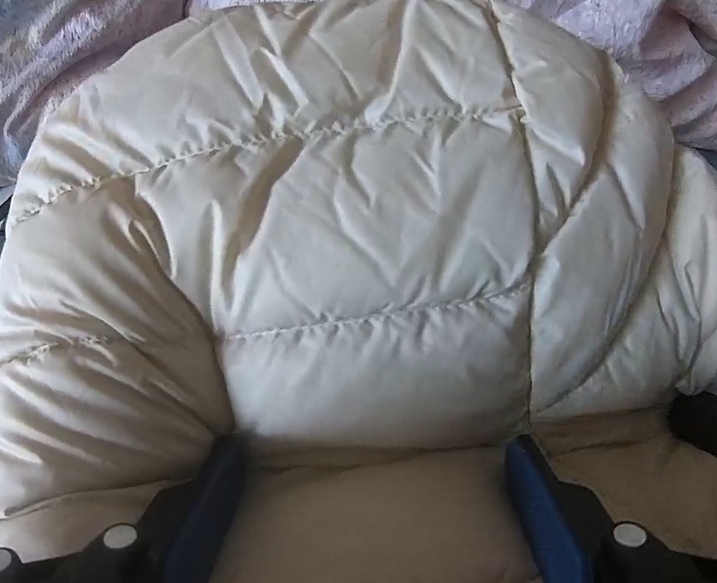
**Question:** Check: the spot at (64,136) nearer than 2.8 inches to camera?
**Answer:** Nope

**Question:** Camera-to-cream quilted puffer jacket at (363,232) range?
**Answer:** Approx. 3.6 inches

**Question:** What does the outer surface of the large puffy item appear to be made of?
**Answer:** It appears to be made of a smooth, slightly shiny synthetic fabric.

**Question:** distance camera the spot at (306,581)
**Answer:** Approx. 3.0 inches

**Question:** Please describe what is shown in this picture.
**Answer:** A puffy, cream-coloured quilted item resembling a padded jacket lies on patterned fabric, with the two fingers of a gripper visible at the bottom of the view.

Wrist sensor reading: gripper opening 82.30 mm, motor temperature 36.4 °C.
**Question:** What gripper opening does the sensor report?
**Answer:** 82.30 mm.

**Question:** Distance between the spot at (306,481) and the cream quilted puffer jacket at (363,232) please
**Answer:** Approx. 2.4 inches

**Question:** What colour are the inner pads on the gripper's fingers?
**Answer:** Dark blue.

